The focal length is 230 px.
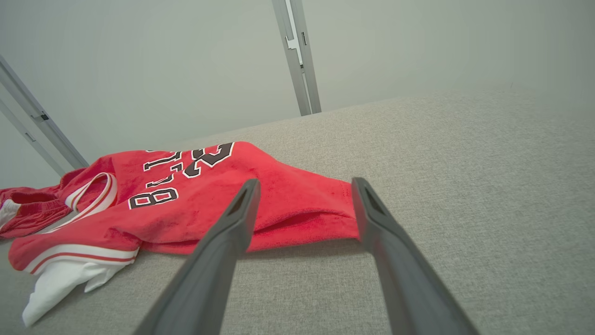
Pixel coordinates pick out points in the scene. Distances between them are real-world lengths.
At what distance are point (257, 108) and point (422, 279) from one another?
0.801 meters

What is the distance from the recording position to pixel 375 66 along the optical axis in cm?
70.9

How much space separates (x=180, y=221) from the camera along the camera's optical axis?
23.5cm

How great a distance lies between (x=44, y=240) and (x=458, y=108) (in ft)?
1.931

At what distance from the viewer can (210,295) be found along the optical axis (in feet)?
0.198

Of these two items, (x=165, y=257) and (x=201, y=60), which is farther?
(x=201, y=60)

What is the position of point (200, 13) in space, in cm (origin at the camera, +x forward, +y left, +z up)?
(65.9, 28.4, 44.8)

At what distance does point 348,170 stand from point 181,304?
0.835 ft

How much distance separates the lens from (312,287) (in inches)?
7.53

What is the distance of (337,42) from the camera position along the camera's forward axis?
68.1cm

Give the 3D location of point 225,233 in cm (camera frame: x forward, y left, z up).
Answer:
(7.6, 2.4, -2.3)

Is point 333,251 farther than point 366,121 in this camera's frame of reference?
No

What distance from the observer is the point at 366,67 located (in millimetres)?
713

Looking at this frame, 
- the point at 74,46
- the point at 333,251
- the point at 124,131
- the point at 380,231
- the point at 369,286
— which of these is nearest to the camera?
the point at 380,231

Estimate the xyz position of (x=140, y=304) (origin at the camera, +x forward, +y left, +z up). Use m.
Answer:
(0.216, 0.152, -0.134)

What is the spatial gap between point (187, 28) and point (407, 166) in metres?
0.747

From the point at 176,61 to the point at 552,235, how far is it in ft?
2.991

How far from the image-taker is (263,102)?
2.610 feet

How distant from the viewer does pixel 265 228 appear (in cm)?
21.9

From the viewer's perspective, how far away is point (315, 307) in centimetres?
18.0

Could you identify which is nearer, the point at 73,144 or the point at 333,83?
the point at 333,83

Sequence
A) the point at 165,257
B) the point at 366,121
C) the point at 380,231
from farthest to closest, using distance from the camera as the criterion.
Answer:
the point at 366,121, the point at 165,257, the point at 380,231

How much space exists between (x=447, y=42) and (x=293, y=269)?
2.540ft
